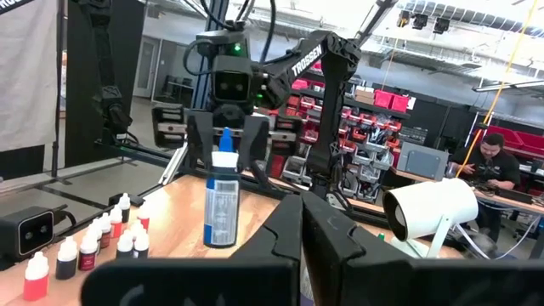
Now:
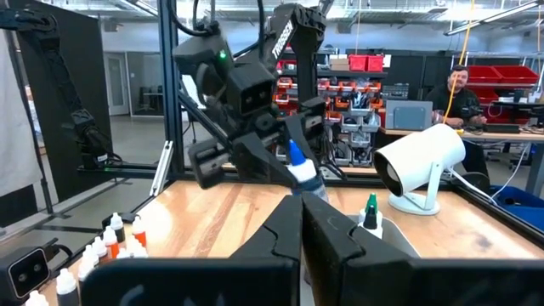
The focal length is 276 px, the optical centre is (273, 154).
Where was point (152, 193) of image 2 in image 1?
[161, 181]
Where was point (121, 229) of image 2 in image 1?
[127, 211]
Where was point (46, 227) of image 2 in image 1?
[45, 188]
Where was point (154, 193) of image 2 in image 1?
[163, 182]
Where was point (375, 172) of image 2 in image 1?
[382, 211]
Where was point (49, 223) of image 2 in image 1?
[49, 186]
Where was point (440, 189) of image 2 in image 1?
[444, 244]
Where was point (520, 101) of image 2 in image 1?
[537, 172]
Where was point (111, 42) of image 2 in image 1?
[151, 27]
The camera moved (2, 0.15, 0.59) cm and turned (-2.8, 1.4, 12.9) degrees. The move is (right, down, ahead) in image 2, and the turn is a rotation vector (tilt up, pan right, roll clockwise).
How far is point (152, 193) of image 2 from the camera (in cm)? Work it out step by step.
Same point in image 1: (161, 181)
Lens distortion: small
With the camera's turn undone = (161, 181) rotated by (2.8, -1.4, -12.9) degrees = (161, 193)
Parallax in x = 161 - 152 = 9 px, too small to triangulate
Depth by eye ≈ 63.9 cm
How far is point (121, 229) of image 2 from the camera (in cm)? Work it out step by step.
Same point in image 1: (127, 211)
Lens distortion: small
With the camera's turn undone = (127, 211) rotated by (2.8, -1.4, -12.9) degrees = (135, 230)
Parallax in x = 135 - 121 = 14 px
Pixels from centre = 135 - 273 = -138 px
Depth = (focal length × move right - pixels from centre × move ahead) / parallax = (276 × 2 - (-138) × 0.59) / 14 = (552 - (-81.42)) / 14 = 633.42 / 14 = 45.2 cm
